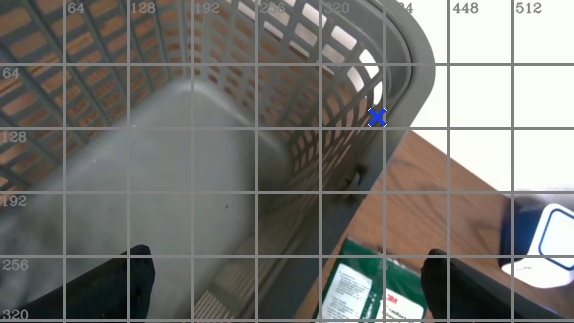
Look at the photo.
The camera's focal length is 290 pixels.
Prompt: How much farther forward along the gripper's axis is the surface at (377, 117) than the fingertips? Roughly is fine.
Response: 14 centimeters

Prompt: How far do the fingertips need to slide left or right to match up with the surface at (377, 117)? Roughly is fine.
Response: right by 7 centimeters

